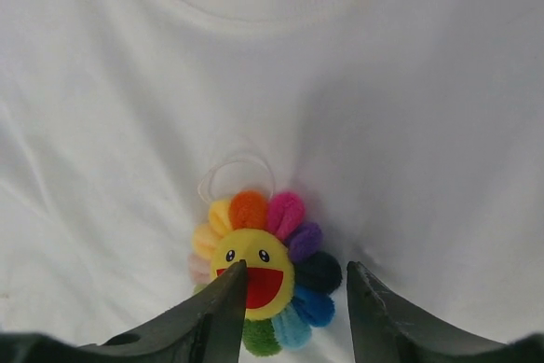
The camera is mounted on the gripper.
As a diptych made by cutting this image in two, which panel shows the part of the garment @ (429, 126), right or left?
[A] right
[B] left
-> A
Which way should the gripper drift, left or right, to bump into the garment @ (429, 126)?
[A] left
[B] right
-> B
